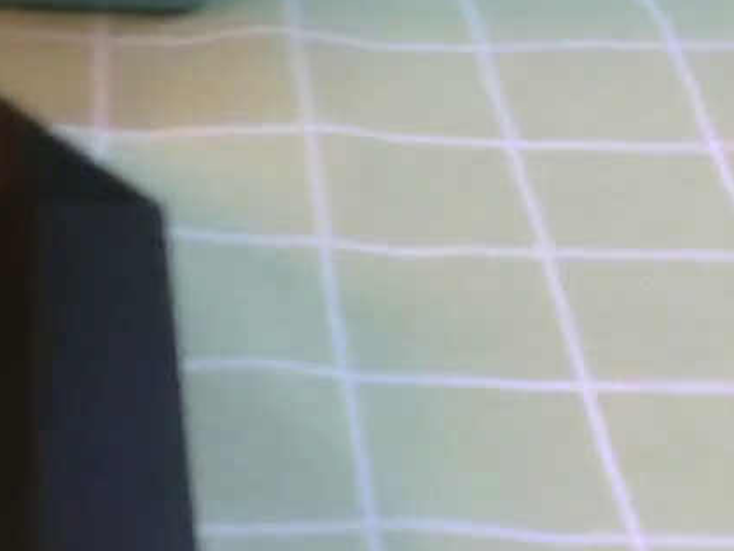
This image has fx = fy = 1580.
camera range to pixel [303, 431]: 0.286 meters.
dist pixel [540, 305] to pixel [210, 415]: 0.072 meters.
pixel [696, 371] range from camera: 0.305 meters.
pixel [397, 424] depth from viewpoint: 0.289 meters.
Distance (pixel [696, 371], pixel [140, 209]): 0.111 meters.
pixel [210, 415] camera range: 0.287 meters.
